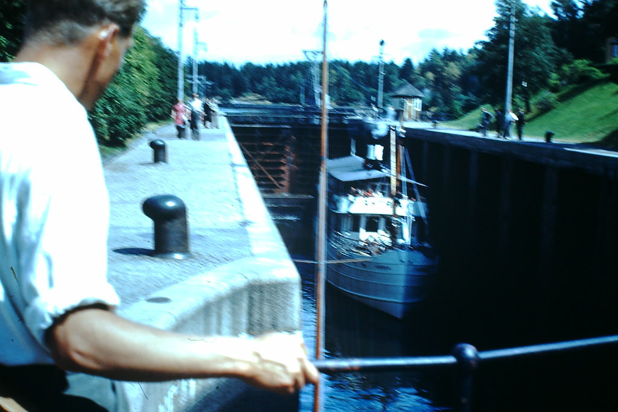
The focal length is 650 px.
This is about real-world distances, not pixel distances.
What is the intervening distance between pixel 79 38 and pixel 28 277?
476 millimetres

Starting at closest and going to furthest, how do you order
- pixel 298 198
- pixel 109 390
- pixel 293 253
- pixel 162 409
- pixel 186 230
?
1. pixel 109 390
2. pixel 162 409
3. pixel 186 230
4. pixel 293 253
5. pixel 298 198

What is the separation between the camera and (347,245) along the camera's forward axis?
21.2 meters

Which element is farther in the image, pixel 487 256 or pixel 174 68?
pixel 174 68

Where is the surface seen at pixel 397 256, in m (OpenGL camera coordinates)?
(2.69, -1.52, -19.77)

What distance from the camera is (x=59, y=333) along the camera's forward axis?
1.08 metres

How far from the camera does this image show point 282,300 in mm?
3811

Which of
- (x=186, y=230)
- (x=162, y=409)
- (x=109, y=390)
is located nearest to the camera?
(x=109, y=390)

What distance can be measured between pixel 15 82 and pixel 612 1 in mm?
23130

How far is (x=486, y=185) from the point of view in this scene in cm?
2411

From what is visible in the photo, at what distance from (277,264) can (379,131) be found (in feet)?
114

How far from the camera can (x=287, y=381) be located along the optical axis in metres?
1.24

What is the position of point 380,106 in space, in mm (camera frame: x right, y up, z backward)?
(6044, 8416, -54938)

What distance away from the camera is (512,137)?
30594mm

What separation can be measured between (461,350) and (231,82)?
256ft

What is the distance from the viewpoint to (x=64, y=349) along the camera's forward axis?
1080 millimetres

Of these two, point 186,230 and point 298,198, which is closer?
point 186,230

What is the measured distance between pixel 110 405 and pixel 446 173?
28649mm

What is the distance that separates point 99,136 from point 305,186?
2363 centimetres

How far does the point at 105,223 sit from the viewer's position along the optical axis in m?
1.14

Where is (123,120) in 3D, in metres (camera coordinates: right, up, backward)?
(-5.45, 2.50, -19.09)

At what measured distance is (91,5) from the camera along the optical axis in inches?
48.4

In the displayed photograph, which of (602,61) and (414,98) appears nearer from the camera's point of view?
(602,61)
